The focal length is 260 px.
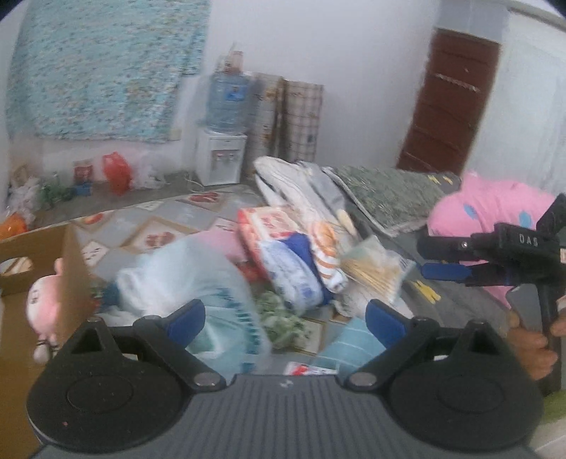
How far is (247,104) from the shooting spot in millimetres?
1526

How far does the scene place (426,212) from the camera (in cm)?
68.7

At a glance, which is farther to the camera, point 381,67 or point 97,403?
point 381,67

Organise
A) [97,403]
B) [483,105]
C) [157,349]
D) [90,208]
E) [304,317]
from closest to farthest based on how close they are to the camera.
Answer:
1. [97,403]
2. [157,349]
3. [304,317]
4. [90,208]
5. [483,105]

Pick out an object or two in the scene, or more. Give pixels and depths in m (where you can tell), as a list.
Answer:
- white-and-blue soft package (294,272): 0.404 m
- open cardboard box (75,268)
- pink plush toy (45,303)

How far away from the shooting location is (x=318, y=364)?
1.084 feet

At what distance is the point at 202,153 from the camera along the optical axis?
162.5cm

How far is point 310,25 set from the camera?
1.447 meters

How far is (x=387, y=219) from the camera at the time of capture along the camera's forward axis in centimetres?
60.9

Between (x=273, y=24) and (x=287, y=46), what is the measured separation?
0.202 metres

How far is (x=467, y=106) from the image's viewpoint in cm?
184.7

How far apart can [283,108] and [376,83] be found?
100.5 centimetres

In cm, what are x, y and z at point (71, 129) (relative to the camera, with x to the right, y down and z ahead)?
(-131.9, -70.5, 115.0)

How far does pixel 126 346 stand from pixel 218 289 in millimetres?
225

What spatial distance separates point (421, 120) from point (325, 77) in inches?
49.62

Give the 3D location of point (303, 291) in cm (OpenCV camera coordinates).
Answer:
(2.9, 7.2, 39.6)

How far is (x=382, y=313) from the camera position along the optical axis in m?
0.114

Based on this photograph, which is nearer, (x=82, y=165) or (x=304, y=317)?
(x=304, y=317)
